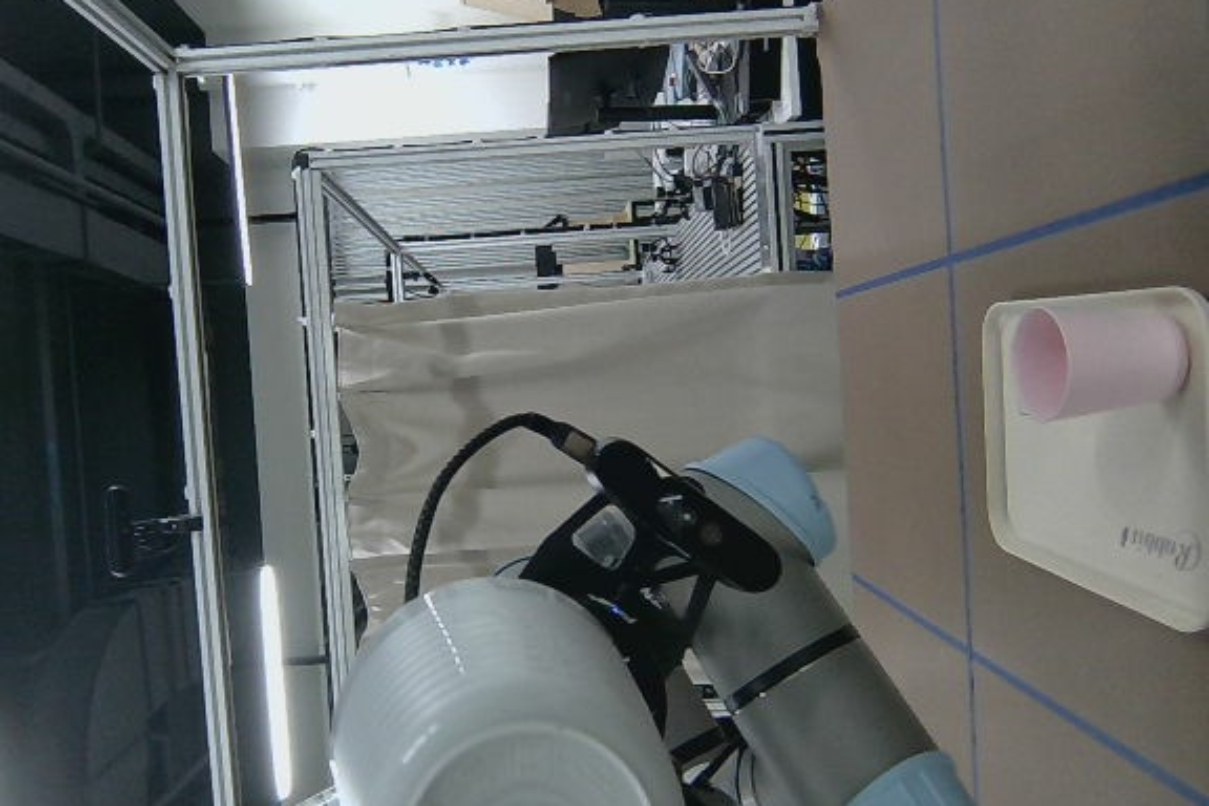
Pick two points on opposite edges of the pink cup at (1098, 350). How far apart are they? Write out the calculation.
Real size: about 6.2 cm
Edge pixels: (1092, 310), (1108, 407)
Size in the image = sqrt((1108 - 1092)^2 + (407 - 310)^2) = 98 px
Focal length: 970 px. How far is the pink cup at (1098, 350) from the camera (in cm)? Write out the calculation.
Distance = focal length * real size / size in the image = 970 * 6.2 / 98 = 61.4 cm
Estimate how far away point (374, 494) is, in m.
1.979
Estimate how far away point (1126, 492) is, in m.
0.692
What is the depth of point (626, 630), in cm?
40.4
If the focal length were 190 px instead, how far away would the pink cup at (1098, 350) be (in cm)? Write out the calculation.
Distance = focal length * real size / size in the image = 190 * 6.2 / 98 = 12.0 cm
